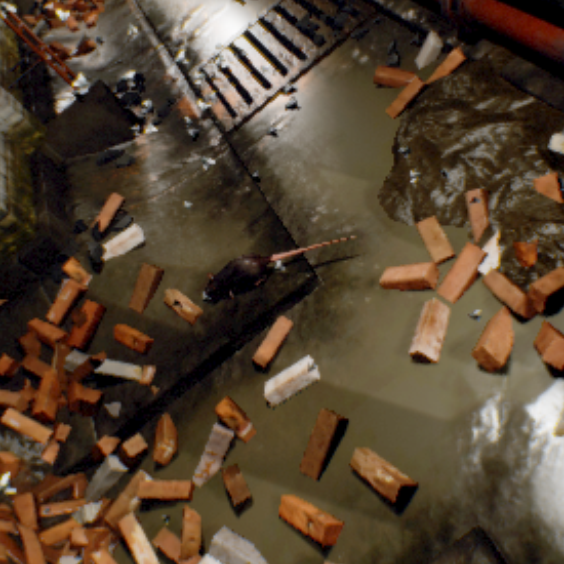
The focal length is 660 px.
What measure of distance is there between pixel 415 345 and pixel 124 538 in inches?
76.5

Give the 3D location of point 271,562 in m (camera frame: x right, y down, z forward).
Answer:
(-0.05, 1.28, 3.29)

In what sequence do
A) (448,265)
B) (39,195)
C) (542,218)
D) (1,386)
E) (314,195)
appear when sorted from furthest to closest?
(39,195)
(1,386)
(314,195)
(448,265)
(542,218)

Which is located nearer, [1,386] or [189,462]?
[189,462]

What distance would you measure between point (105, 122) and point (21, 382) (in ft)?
7.73

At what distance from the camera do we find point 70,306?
466 centimetres

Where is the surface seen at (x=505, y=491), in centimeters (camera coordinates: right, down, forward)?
(92, 83, 288)

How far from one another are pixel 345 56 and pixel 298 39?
688mm

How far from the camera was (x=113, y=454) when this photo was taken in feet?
13.8

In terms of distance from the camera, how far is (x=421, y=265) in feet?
11.8

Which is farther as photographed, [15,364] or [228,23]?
[228,23]

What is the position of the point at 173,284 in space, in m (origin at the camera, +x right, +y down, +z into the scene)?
(-0.74, -0.02, 4.47)

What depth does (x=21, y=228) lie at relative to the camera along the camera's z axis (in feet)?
15.4

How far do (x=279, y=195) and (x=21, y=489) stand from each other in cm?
247

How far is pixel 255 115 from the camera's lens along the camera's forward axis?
5.40 meters

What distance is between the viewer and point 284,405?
371 centimetres

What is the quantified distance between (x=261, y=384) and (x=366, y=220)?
3.87 feet

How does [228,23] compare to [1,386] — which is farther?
[228,23]

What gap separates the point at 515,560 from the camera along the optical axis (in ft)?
8.98

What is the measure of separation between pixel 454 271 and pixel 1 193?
3.22m

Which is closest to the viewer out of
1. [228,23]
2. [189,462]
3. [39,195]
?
[189,462]

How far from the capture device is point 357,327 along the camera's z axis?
12.2 ft

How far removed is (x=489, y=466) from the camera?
2.96 meters
